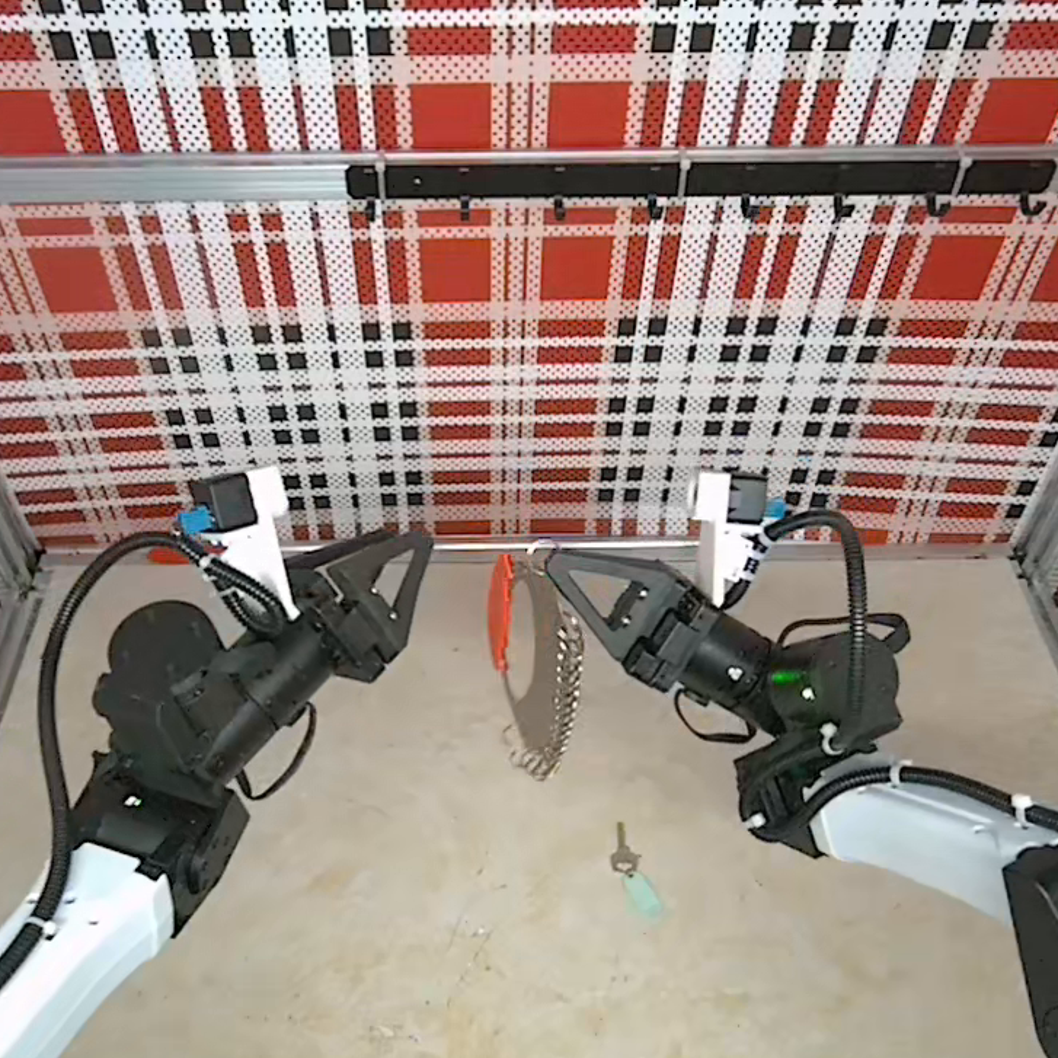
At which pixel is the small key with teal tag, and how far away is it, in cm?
(625, 859), 99.3 cm
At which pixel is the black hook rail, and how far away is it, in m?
(464, 182), 0.909 m
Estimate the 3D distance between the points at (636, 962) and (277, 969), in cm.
31.2
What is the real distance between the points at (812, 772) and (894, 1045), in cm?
34.7
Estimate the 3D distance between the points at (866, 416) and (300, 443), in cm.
62.6
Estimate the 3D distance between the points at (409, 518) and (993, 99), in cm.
71.6
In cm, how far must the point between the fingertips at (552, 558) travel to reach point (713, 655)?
12.3
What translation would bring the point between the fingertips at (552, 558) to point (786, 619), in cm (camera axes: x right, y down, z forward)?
15.2, 4.1, -0.8
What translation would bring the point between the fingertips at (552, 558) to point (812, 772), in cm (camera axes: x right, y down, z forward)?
16.7, 13.9, -1.7
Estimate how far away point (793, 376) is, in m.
1.124
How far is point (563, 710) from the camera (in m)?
0.723
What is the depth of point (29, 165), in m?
0.930
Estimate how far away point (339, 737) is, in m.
1.071
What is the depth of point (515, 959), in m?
0.923
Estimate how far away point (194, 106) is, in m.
0.896
